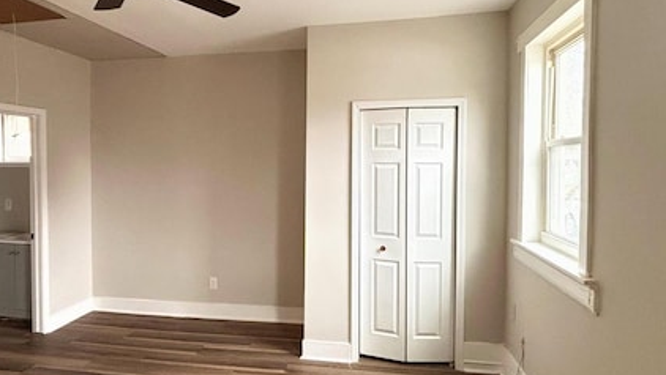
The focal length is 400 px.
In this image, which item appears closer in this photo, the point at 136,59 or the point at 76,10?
the point at 76,10

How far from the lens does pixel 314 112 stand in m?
3.21

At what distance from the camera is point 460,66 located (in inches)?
121

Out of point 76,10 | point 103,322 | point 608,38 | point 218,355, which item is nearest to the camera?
point 608,38

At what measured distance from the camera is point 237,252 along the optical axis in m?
4.05

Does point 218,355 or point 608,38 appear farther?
point 218,355

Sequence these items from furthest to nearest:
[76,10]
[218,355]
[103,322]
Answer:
1. [103,322]
2. [218,355]
3. [76,10]

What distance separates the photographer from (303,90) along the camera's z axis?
3.88 meters

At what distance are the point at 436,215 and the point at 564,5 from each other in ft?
5.32

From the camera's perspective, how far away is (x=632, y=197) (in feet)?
5.05

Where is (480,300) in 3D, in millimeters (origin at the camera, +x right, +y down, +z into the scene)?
(1117, 861, 3156)

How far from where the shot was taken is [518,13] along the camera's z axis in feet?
9.16

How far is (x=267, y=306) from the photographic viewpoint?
159 inches

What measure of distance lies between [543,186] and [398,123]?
1091 millimetres

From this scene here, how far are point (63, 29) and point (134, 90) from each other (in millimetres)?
1004

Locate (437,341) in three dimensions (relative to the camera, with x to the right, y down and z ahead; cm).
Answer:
(81, 120, 321)

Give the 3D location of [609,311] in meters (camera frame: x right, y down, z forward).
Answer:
(1.11, 0.50, 1.69)

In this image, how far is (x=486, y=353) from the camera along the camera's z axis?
10.4ft

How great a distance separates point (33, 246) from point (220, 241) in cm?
170

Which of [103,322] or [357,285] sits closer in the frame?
[357,285]

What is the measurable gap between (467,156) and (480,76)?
61 centimetres

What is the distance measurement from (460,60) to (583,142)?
1.42m

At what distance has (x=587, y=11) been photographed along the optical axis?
180cm
